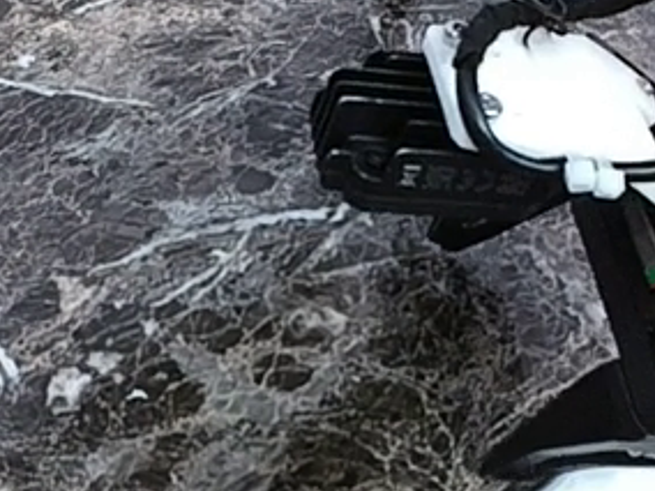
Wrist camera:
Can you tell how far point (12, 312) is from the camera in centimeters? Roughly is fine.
about 25 centimetres
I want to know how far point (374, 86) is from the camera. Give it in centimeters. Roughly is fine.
about 17 centimetres
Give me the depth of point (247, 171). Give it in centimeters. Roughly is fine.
about 31 centimetres
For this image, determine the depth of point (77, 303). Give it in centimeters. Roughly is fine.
about 26 centimetres
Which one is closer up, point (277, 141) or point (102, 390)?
point (102, 390)
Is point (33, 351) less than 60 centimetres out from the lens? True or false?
true
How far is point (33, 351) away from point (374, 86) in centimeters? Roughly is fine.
about 14 centimetres
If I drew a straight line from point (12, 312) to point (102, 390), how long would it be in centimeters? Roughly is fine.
about 4 centimetres
